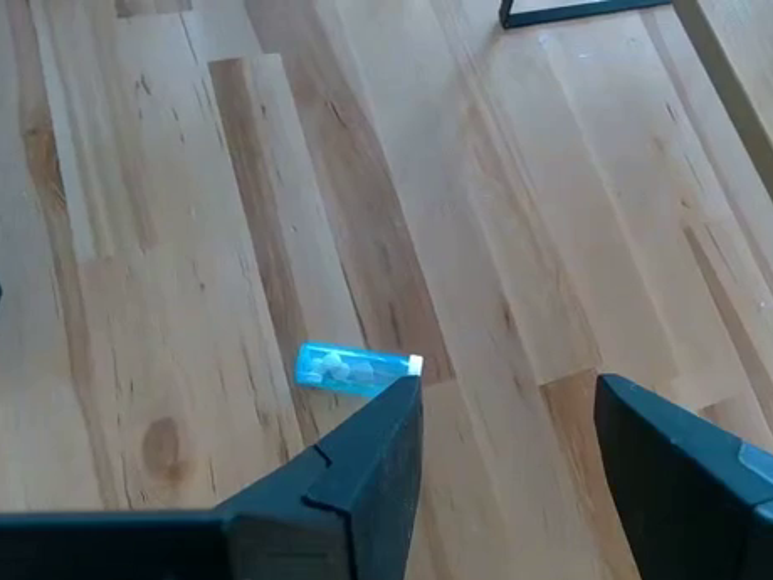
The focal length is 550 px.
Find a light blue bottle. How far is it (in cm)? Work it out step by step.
Location: (352, 370)
Opposite edges: (355, 394), (361, 350)
Apparent size = sqrt((361 - 355)^2 + (394 - 350)^2) = 44 px
Physical size: about 2.3 cm
Distance from the camera = focal length * physical size / apparent size = 550 * 2.3 / 44 = 28.8 cm
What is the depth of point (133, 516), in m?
0.035
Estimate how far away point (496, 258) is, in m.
0.328
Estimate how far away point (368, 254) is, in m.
0.314
